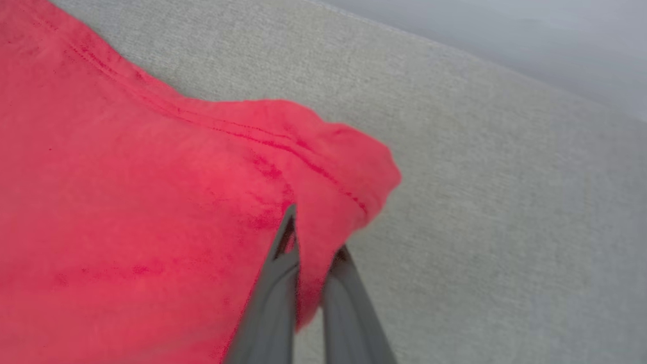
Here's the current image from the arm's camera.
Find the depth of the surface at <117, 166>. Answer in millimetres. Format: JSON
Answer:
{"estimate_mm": 189}
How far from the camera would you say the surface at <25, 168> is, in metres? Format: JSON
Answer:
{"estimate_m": 0.181}
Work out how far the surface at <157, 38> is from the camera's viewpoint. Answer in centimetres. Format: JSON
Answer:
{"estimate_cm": 21.7}
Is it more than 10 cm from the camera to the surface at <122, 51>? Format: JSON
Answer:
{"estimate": true}
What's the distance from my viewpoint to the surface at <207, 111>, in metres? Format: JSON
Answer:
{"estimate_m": 0.201}
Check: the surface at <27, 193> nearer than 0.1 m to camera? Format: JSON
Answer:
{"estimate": false}
